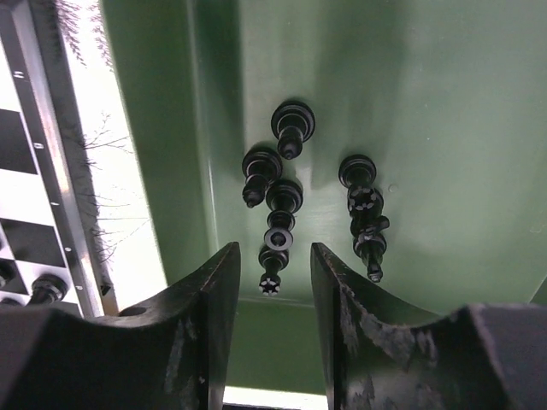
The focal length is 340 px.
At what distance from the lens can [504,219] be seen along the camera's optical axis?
0.168 meters

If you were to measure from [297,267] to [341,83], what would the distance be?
10.7 centimetres

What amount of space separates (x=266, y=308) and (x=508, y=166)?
15.3cm

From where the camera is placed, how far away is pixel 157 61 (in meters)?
0.110

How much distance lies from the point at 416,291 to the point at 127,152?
0.181 meters

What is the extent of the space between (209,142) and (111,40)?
7.7 cm

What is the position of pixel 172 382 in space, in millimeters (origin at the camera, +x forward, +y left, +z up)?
(62, 20, -32)

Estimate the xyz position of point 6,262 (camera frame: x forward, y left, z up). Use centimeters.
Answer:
(19.9, 16.3, -3.3)

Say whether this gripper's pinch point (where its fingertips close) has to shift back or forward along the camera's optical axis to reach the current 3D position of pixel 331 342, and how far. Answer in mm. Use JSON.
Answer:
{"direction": "back", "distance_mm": 54}

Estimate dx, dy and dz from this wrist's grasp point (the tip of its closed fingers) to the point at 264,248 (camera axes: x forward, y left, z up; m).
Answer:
(0.043, 0.005, -0.003)

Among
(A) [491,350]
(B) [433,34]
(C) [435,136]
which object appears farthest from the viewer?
(C) [435,136]

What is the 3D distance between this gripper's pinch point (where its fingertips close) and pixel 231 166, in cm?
4.9

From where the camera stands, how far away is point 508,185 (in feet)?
0.520

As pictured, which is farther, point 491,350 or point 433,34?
point 433,34

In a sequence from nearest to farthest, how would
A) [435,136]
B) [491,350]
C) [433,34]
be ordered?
[491,350] < [433,34] < [435,136]

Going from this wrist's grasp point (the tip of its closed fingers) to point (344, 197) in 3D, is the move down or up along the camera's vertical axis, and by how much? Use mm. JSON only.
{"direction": "up", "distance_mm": 25}

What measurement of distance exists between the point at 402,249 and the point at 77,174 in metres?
0.179

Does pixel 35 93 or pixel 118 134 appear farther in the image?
pixel 118 134

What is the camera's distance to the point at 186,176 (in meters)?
0.146

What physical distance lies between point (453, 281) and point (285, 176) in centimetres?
11.8

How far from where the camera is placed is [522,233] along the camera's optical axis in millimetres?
172

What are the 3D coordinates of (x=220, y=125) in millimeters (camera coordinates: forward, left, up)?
(156, 27, 39)

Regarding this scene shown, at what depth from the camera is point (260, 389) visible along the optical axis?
170 millimetres

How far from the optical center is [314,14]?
0.421ft

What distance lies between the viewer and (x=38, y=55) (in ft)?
0.442

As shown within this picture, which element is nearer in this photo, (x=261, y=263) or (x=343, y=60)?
(x=343, y=60)

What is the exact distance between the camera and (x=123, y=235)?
0.660ft
